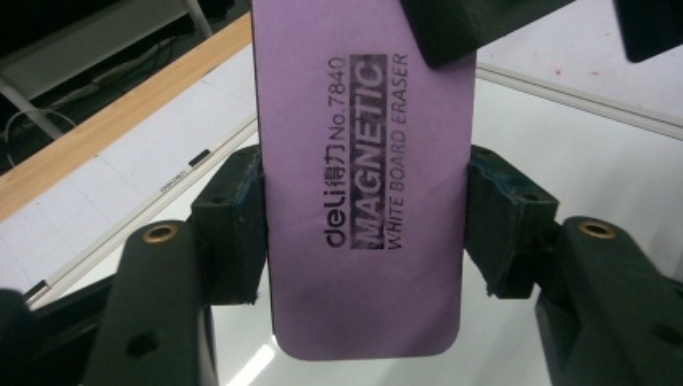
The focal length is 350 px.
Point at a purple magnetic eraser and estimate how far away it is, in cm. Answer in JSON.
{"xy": [366, 114], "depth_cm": 7.4}
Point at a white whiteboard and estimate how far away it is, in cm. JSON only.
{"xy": [562, 53], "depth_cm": 29.3}
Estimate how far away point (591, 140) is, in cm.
22.9
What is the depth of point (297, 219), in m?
0.091
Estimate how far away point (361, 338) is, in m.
0.095
